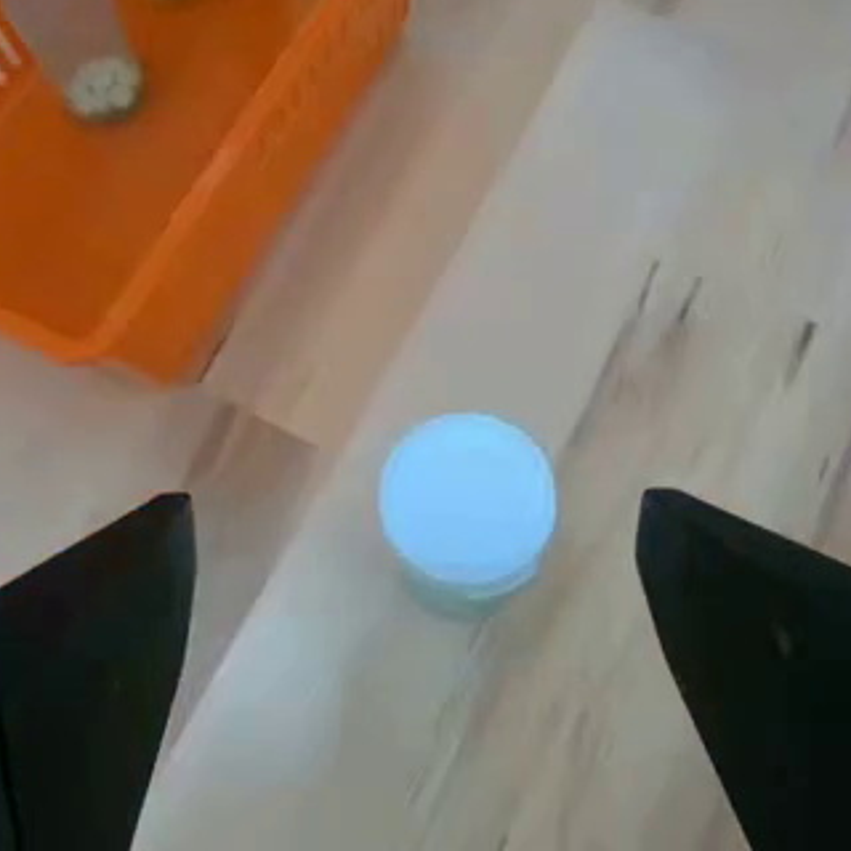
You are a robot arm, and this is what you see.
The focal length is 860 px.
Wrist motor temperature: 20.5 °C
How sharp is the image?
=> Soft and somewhat blurry
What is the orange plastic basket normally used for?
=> It is normally used for holding or carrying small items.
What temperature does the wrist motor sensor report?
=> The wrist motor sensor reports 20.5 °C.
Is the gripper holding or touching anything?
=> No, nothing
